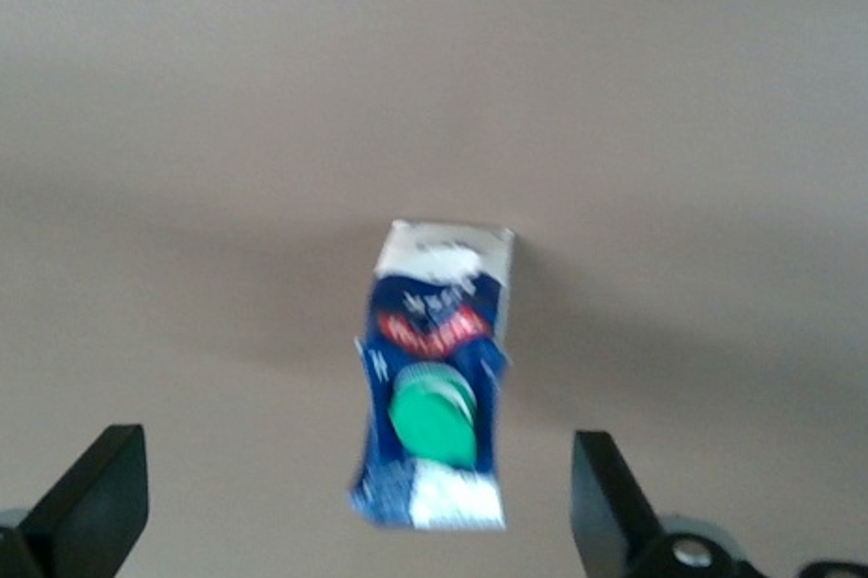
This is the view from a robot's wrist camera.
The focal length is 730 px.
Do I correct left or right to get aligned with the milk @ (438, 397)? Looks like right.
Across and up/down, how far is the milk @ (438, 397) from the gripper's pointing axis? Go 2.0 centimetres right and 2.8 centimetres down.
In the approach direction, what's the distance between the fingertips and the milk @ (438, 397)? Approx. 9.3 centimetres.
